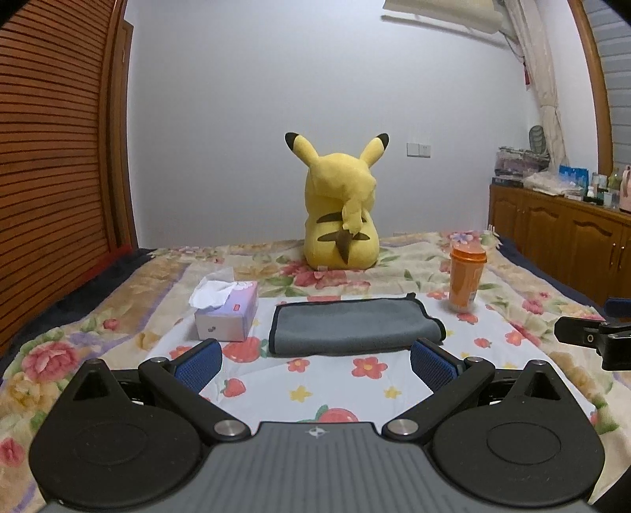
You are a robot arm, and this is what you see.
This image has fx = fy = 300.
true distance the grey towel at (351, 328) to the orange cup at (465, 276) = 25.6 centimeters
farther from viewpoint the white flowered cloth at (315, 379) vs the wooden cabinet at (560, 237) = the wooden cabinet
the tissue box at (227, 311) z distance from camera = 47.6 centimeters
